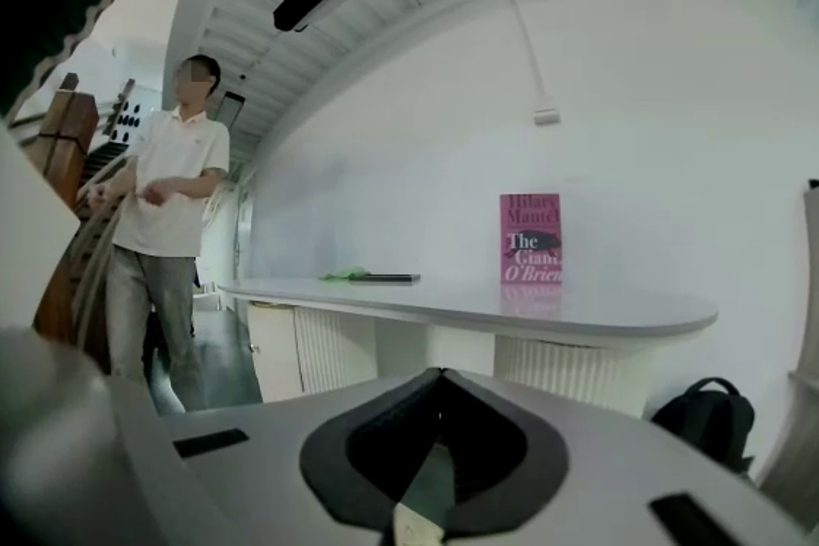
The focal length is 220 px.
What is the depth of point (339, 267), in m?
1.108
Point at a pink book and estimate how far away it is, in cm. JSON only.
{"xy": [530, 238], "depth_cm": 52.8}
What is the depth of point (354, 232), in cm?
106.0
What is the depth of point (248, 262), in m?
1.962
